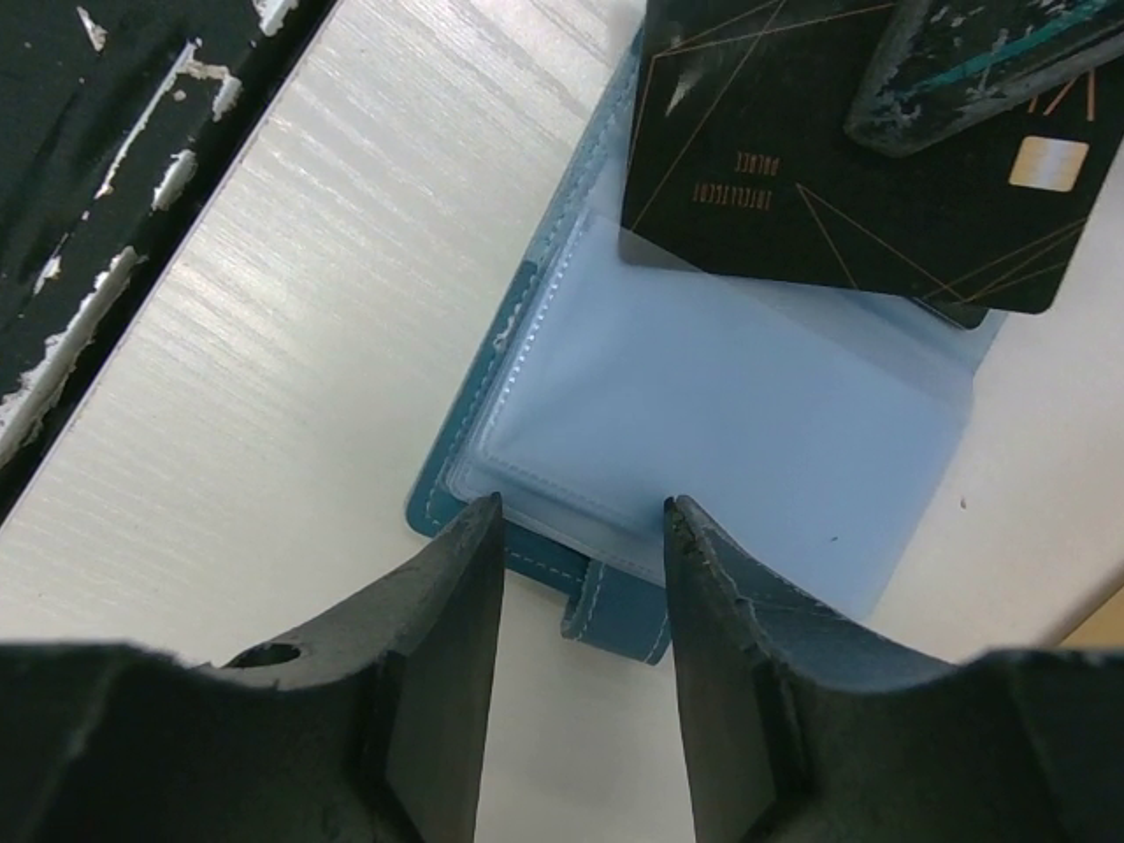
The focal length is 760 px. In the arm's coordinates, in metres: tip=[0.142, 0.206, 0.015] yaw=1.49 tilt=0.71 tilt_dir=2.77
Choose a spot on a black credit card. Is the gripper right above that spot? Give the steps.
Black credit card: pixel (947, 227)
Going straight down, the gripper lands at: (581, 509)
Error right in the image: about 0.072 m
Error up in the image: about 0.055 m
Image right, in the arm's axes = (cos(yaw), sin(yaw)) = (cos(1.49), sin(1.49)) = (0.081, 0.997)
Image up, in the arm's axes = (-sin(yaw), cos(yaw)) = (-0.997, 0.081)
Move = error right * image right + error up * image up = 0.072 * (0.081, 0.997) + 0.055 * (-0.997, 0.081) = (-0.049, 0.076) m
Goal = tip + move = (0.142, 0.206) + (-0.049, 0.076) = (0.093, 0.282) m
Distance to move = sqrt((-0.049)^2 + 0.076^2) = 0.090 m
Lined up (within 0.02 m)? 0.090 >= 0.02, so no
